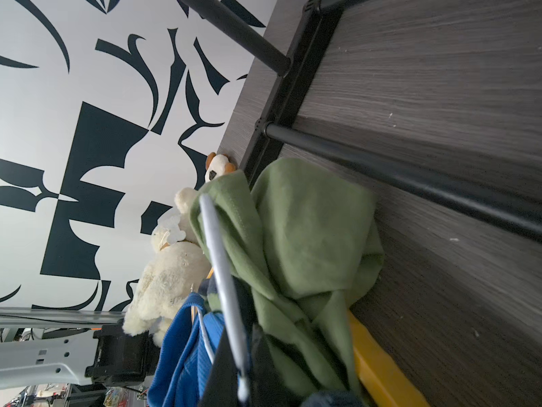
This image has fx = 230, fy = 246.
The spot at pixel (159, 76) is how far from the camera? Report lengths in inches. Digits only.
19.3
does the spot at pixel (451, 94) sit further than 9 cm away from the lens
Yes.
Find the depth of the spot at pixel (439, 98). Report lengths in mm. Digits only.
192
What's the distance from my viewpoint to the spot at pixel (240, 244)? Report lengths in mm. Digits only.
157
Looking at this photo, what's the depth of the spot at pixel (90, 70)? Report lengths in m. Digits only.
0.429
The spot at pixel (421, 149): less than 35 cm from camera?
Yes.
